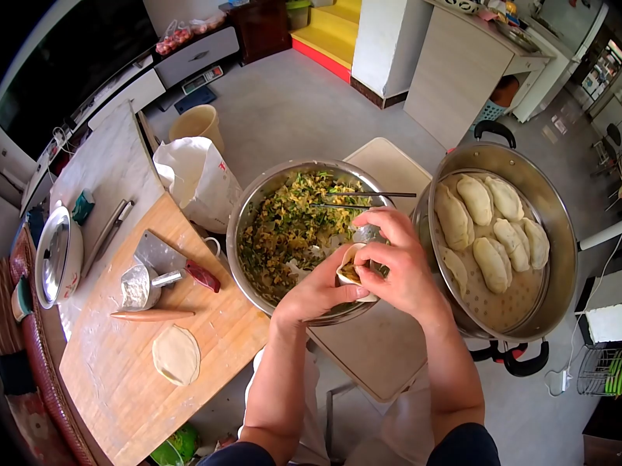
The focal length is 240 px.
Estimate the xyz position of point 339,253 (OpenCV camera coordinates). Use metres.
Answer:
(0.038, 0.028, 0.318)

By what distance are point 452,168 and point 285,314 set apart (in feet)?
1.300

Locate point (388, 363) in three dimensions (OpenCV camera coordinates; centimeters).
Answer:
(16.4, 28.3, 44.4)

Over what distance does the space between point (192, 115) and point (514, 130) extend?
2209 millimetres

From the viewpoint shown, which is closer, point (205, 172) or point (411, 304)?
point (411, 304)

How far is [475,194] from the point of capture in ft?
1.130

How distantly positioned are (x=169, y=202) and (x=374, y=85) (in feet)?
3.933

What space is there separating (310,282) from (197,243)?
1.147ft

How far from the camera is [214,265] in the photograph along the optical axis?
0.503 metres

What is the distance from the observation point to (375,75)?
3.553ft

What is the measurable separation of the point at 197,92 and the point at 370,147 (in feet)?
4.969

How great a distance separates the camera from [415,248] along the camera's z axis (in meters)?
0.259

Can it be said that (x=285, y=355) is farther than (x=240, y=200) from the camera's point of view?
No

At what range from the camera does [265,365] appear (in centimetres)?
30.1

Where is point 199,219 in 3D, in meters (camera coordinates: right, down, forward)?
(-0.360, -0.046, 0.713)

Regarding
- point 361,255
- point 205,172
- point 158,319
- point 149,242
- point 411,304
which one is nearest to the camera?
point 411,304

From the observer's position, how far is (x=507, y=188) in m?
0.335

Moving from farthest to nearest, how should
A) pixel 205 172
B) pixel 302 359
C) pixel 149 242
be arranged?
pixel 205 172 → pixel 149 242 → pixel 302 359

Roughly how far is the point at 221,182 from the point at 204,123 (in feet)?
1.909

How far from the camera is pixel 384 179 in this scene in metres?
0.566

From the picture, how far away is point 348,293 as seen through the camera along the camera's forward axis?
0.995ft

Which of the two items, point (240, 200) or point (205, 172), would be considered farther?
point (205, 172)

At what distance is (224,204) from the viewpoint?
754mm
